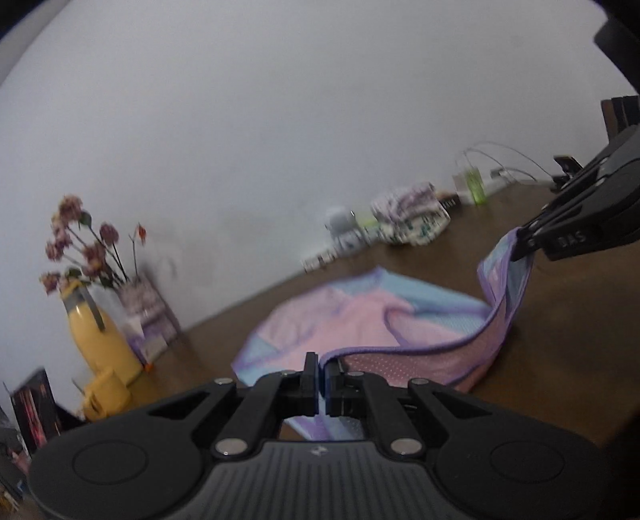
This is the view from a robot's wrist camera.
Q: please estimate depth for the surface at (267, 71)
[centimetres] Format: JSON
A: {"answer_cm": 71.7}
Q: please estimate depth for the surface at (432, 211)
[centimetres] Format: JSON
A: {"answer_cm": 60.2}
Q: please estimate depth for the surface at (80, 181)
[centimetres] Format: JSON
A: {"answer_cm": 81.4}
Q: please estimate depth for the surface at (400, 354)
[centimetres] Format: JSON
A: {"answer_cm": 16.8}
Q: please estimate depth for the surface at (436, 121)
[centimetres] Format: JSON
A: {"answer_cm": 74.8}
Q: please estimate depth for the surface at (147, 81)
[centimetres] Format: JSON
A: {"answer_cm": 71.1}
